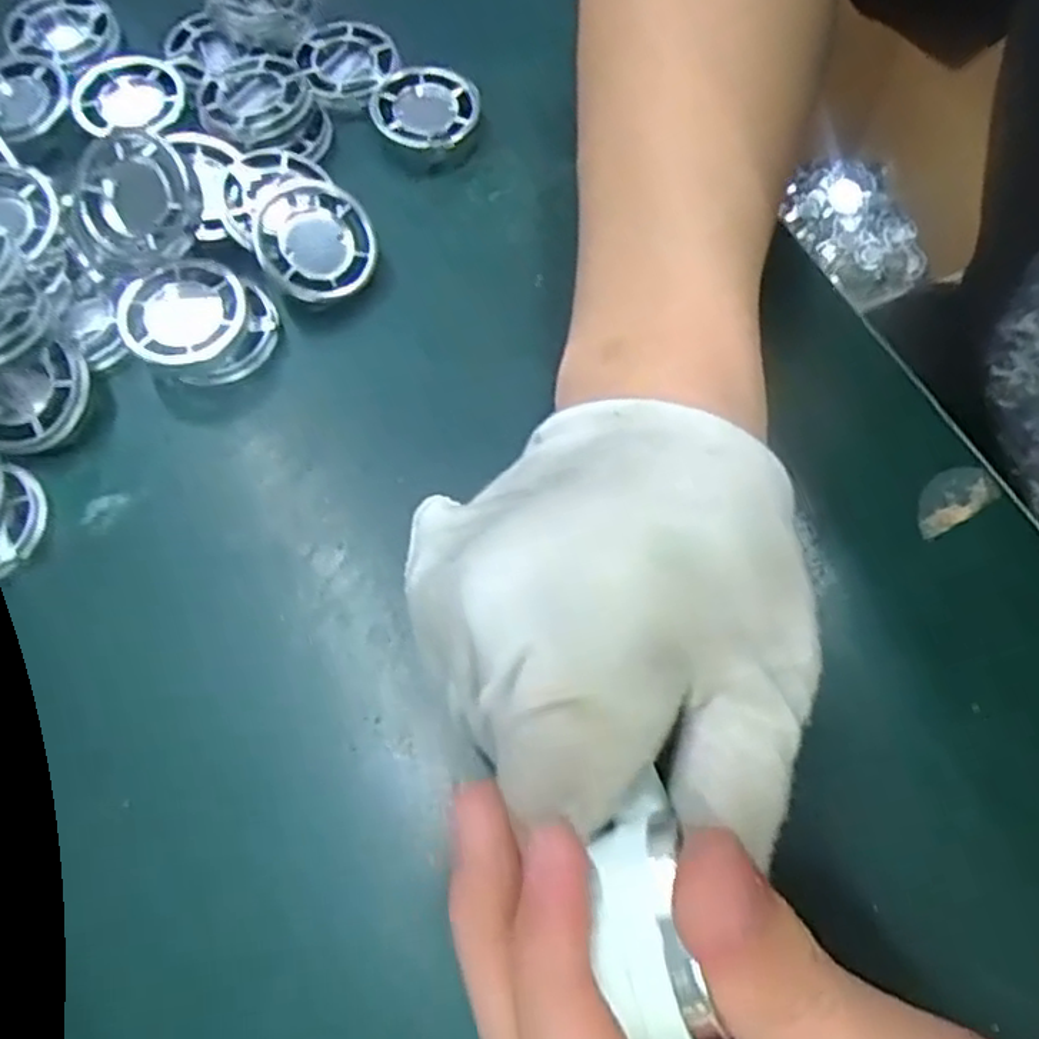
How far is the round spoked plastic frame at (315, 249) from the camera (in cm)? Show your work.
Edge pixels: (251, 241), (377, 241)
Physical span ≈ 4.2 cm
Span in pixels = 377 - 251 = 126 px
Focal length ≈ 890 px
Distance from the camera = focal length × physical span / span in pixels = 890 × 4.2 / 126 = 29.7 cm
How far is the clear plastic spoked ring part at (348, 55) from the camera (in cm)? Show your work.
Edge pixels: (295, 59), (400, 59)
Physical span ≈ 4.0 cm
Span in pixels = 400 - 295 = 105 px
Distance from the camera = focal length × physical span / span in pixels = 890 × 4.0 / 105 = 33.9 cm
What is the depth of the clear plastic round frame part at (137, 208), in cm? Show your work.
Edge pixels: (137, 132), (137, 267)
Physical span ≈ 4.2 cm
Span in pixels = 267 - 132 = 135 px
Distance from the camera = focal length × physical span / span in pixels = 890 × 4.2 / 135 = 27.7 cm
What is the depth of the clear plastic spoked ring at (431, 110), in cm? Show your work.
Edge pixels: (367, 108), (480, 108)
Physical span ≈ 4.2 cm
Span in pixels = 480 - 367 = 113 px
Distance from the camera = focal length × physical span / span in pixels = 890 × 4.2 / 113 = 33.1 cm
